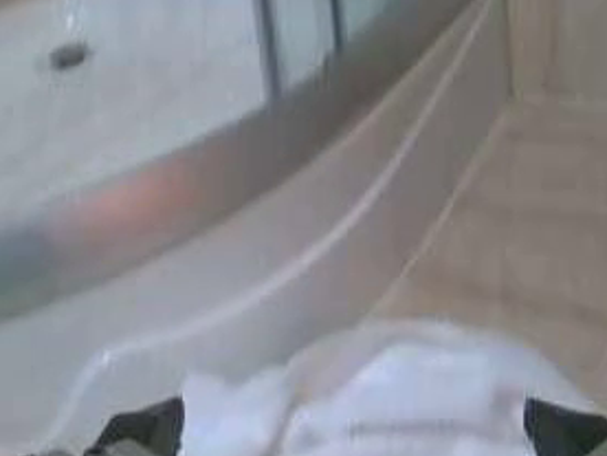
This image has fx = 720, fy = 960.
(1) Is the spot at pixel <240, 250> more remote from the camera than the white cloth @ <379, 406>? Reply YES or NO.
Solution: YES
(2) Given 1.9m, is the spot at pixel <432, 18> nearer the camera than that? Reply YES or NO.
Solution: YES
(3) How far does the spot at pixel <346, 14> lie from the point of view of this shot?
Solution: 67.7cm
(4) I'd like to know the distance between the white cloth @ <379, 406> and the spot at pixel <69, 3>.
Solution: 93.1cm
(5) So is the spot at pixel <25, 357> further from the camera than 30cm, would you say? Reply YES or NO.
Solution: YES
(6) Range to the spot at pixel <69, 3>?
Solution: 123.6cm
